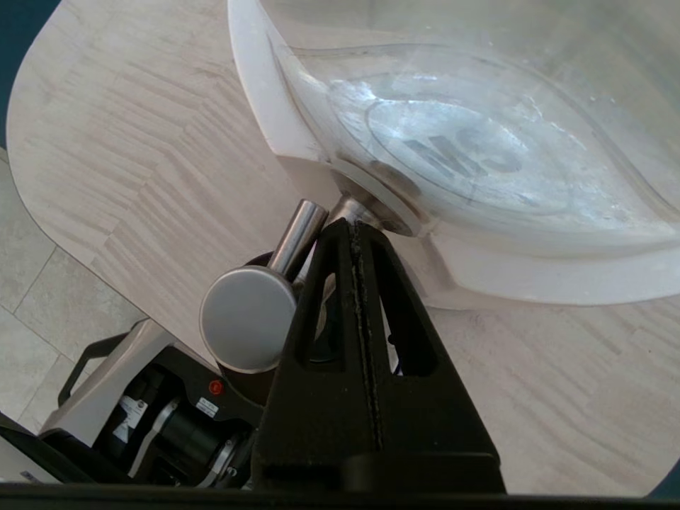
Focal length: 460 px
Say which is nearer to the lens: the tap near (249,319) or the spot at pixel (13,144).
tap near (249,319)
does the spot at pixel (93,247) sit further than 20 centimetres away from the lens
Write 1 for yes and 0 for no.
1
